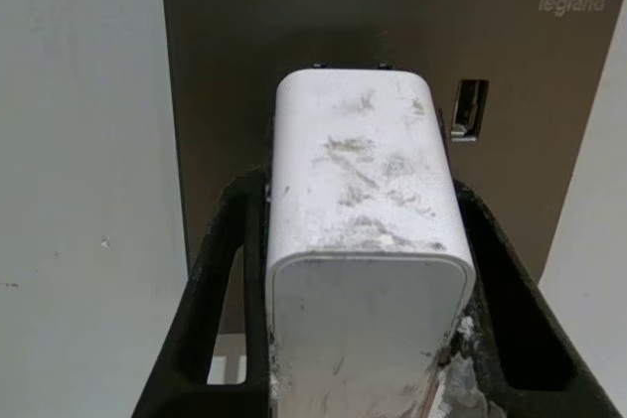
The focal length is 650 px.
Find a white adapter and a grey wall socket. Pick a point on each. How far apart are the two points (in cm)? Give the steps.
White adapter: pixel (363, 250), depth ≈ 9.0 cm
Grey wall socket: pixel (549, 82), depth ≈ 13.0 cm
Gap in the image plane ≈ 5.3 cm
Depth gap = 13.0 - 9.0 = 4.0 cm
Straight-line distance = √(gap in the image plane² + depth gap²) = √(5.3² + 4.0²) = 6.6 cm
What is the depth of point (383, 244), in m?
0.091
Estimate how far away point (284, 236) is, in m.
0.093
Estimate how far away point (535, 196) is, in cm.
14.6
